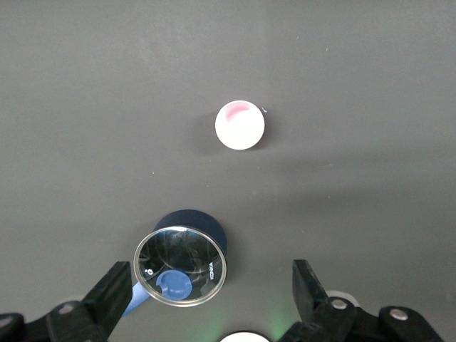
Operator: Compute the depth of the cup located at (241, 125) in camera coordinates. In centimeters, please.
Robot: 45.7 cm
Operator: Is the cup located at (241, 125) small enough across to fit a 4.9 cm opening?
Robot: no
